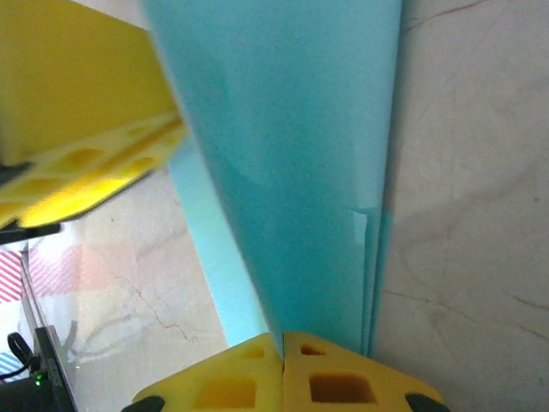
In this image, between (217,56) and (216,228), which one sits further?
(216,228)

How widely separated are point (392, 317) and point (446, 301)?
13mm

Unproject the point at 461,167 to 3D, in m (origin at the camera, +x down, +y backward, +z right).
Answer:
(-0.007, -0.067, 0.032)

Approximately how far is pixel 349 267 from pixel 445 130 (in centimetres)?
3.4

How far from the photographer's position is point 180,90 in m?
0.089

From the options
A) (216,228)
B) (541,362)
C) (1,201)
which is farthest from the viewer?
(216,228)

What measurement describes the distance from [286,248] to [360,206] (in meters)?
0.022

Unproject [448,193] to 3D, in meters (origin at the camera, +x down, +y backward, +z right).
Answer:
(-0.002, -0.068, 0.031)

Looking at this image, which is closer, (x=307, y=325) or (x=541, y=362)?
(x=541, y=362)

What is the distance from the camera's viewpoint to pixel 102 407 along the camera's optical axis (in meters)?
0.256

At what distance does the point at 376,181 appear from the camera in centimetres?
7.9

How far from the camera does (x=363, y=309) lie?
0.271ft

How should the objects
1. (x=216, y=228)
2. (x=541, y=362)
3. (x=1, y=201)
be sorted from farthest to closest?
(x=216, y=228) > (x=1, y=201) > (x=541, y=362)

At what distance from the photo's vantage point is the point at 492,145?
0.063 m

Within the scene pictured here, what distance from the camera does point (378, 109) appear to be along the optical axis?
7.7 centimetres

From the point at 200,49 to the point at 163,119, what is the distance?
0.080 feet

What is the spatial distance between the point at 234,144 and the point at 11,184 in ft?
0.157

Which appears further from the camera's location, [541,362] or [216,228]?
[216,228]

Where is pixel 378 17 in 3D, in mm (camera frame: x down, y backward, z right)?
(-37, -76, 21)

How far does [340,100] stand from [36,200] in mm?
73

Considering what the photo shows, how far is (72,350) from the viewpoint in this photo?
0.324 meters

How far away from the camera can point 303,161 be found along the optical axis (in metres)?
0.088

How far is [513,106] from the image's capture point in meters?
0.060
